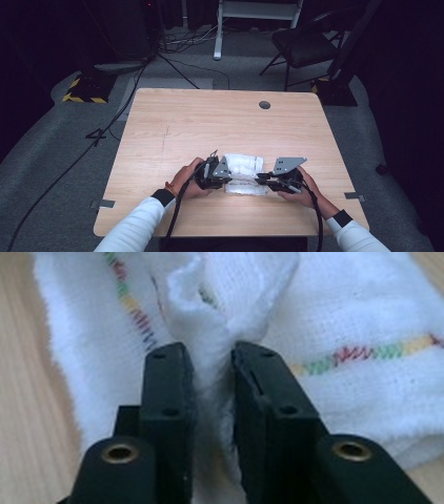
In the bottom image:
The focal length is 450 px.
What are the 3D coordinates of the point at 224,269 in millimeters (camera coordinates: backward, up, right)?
(-115, 28, 0)

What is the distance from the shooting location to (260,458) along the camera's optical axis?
8.0cm

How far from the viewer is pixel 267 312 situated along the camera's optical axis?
0.111 m

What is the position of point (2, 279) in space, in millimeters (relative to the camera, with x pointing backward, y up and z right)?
(-168, 39, -88)

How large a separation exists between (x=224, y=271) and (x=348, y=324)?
46mm

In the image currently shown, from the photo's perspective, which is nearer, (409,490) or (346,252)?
(409,490)

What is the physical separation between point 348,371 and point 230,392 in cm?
4.6

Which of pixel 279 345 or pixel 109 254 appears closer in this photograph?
pixel 279 345

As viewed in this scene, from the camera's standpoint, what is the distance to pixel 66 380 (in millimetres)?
142

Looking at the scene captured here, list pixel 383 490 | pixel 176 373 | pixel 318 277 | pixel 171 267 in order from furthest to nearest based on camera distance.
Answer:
pixel 318 277 → pixel 171 267 → pixel 176 373 → pixel 383 490

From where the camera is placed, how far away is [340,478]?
0.217ft

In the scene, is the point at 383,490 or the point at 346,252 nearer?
the point at 383,490

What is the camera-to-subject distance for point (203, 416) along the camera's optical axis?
10.3cm

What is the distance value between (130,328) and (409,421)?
0.090 m

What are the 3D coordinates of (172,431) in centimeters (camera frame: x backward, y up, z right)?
(-7.3, -0.9, -0.8)

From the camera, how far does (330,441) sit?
0.074 meters

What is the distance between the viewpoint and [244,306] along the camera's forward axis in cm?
11.1

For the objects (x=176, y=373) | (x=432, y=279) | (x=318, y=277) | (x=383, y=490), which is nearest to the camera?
(x=383, y=490)

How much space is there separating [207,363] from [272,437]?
0.108 feet

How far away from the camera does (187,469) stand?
2.96 inches

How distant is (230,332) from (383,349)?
57 millimetres

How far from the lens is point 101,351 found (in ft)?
0.470

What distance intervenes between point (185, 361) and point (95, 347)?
60 millimetres
